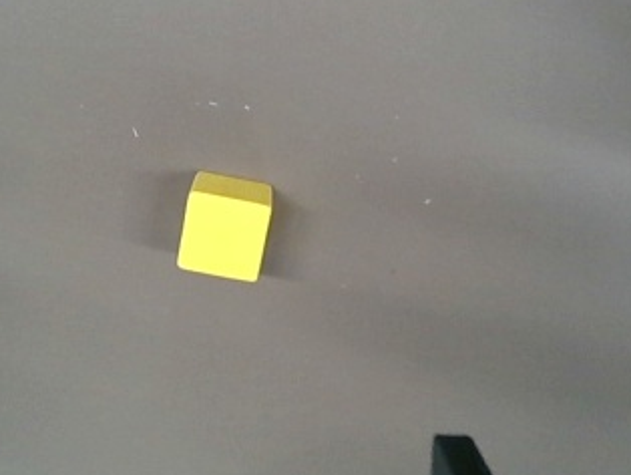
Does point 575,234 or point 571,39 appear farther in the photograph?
point 575,234

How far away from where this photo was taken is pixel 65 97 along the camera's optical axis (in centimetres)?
47.8

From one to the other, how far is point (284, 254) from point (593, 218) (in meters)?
0.200

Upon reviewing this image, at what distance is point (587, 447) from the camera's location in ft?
1.866

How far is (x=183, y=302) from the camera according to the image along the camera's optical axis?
0.528m

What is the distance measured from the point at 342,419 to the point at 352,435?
15 millimetres

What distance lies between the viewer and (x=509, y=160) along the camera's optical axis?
496 mm

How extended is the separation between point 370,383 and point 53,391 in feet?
0.734

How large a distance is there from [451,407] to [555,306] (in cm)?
10.0

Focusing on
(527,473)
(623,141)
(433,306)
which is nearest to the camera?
(623,141)

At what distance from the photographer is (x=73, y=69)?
1.549 feet

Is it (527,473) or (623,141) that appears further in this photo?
(527,473)

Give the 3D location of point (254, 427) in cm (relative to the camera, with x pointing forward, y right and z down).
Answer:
(56.2, -4.4, 13.4)

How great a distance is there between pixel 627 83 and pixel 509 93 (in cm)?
7.2

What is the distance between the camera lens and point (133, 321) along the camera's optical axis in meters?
0.532

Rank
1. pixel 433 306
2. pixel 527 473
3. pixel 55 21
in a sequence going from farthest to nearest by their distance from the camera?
pixel 527 473
pixel 433 306
pixel 55 21

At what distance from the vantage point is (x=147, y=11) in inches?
18.13

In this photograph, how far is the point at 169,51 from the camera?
0.470 metres

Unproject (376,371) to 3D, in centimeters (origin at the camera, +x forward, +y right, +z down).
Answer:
(54.7, 4.1, 9.1)

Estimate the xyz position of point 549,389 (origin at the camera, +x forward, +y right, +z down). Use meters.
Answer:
(0.553, 0.159, 0.103)

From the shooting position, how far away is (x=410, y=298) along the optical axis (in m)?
0.529

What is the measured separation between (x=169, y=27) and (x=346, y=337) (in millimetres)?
236

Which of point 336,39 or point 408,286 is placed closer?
point 336,39
